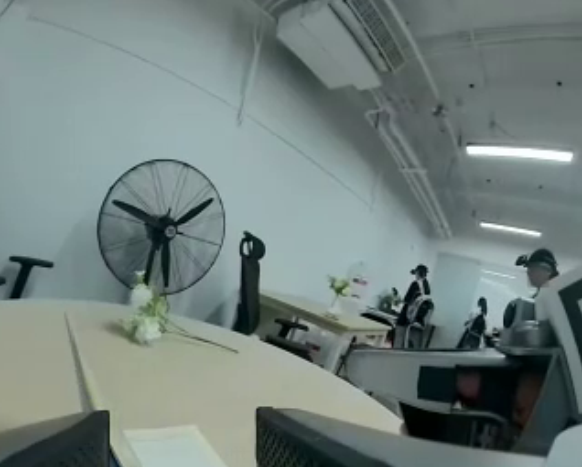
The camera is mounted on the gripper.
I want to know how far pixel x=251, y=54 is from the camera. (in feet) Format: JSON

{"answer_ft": 7.6}

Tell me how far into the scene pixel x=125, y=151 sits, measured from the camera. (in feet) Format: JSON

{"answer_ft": 4.9}

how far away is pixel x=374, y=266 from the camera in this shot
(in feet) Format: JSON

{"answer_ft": 16.1}

